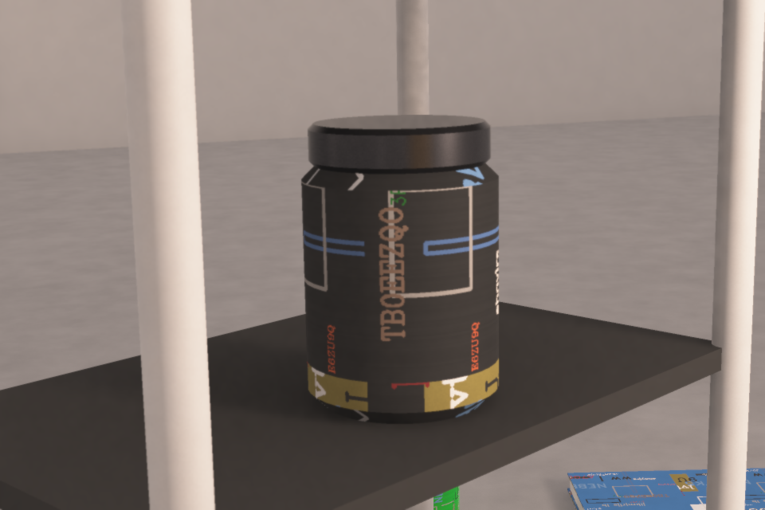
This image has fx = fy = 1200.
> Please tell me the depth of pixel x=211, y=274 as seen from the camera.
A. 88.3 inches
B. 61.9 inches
B
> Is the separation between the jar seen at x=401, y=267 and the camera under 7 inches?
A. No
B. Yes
A
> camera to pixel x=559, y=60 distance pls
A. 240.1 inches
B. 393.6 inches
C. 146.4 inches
C
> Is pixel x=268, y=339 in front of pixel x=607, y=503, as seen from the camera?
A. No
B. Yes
B
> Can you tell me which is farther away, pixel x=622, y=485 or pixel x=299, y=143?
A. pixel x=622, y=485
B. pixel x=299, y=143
B
